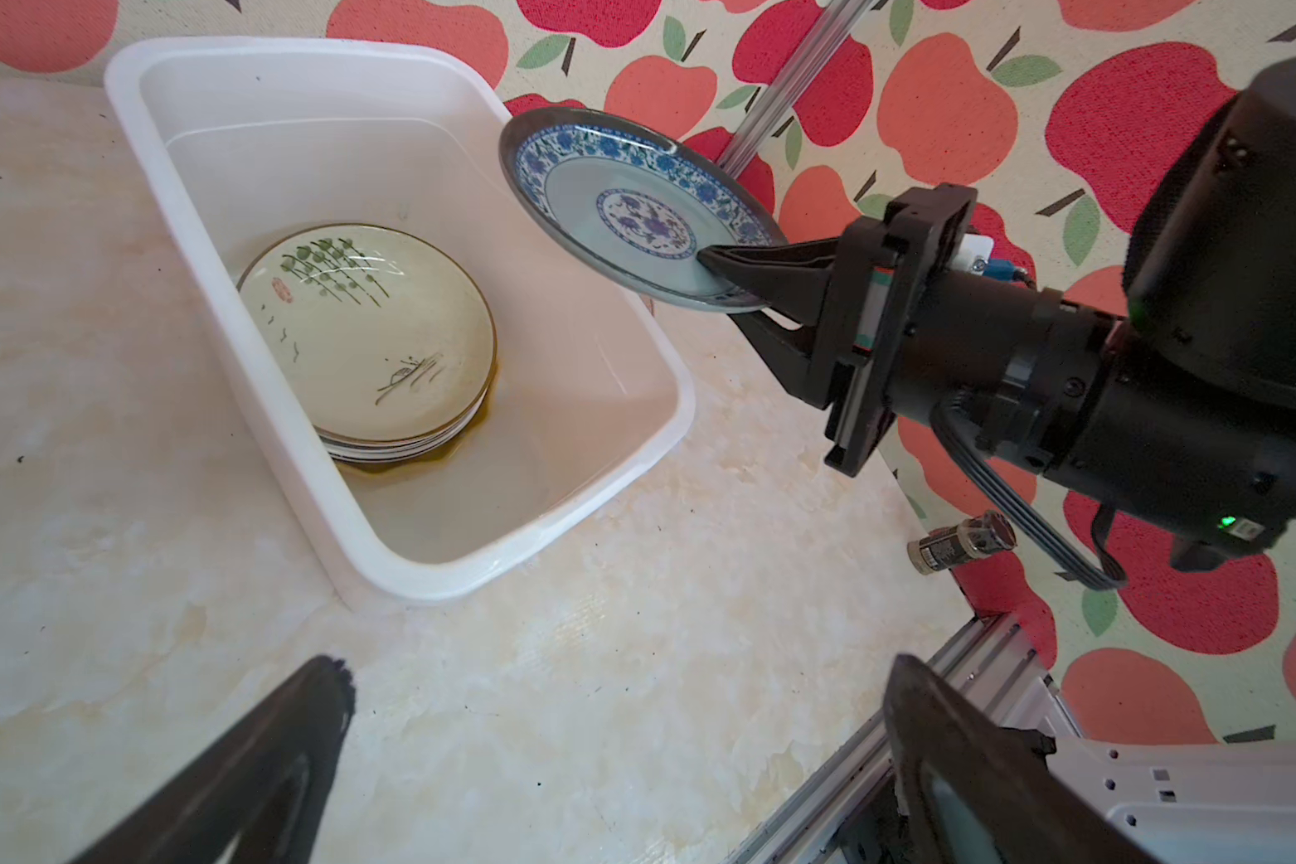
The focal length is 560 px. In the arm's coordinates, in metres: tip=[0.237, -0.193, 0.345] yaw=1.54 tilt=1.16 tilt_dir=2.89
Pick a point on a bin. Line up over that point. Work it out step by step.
Bin: at (434, 578)
Going straight down, the gripper lands at: (362, 778)
Offset right in the image ≈ -0.007 m (measured parallel to the ground, though from here the point appears right of the landing spot)
Offset up in the image ≈ 0.060 m
Image right, in the arm's axes = (cos(yaw), sin(yaw)) = (cos(1.54), sin(1.54)) = (0.031, 1.000)
Image up, in the arm's axes = (-sin(yaw), cos(yaw)) = (-1.000, 0.031)
Move = offset right · image right + offset up · image up = -0.007 · (0.031, 1.000) + 0.060 · (-1.000, 0.031) = (-0.060, -0.005) m
Target = tip + move = (0.237, -0.193) + (-0.060, -0.005) = (0.177, -0.198) m
Distance to move = √((-0.060)² + (-0.005)²) = 0.060 m
Lined up already (within 0.02 m)? 0.060 ≥ 0.02, so no
